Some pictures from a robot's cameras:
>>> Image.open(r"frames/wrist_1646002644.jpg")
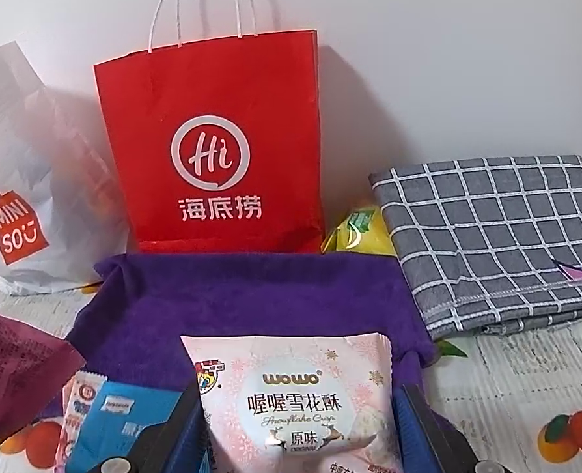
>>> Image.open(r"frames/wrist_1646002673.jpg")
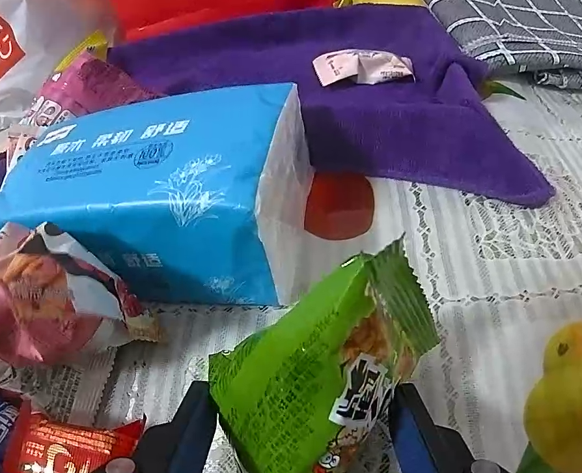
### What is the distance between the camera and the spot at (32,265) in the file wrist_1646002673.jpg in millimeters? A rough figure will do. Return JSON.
{"value_mm": 109}

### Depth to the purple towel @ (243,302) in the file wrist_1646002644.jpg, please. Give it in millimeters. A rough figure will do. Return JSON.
{"value_mm": 428}

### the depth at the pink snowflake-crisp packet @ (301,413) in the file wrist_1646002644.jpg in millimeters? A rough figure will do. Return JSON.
{"value_mm": 93}

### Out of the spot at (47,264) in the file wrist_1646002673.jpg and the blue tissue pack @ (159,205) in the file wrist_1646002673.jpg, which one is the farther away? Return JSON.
{"value": "blue tissue pack @ (159,205) in the file wrist_1646002673.jpg"}

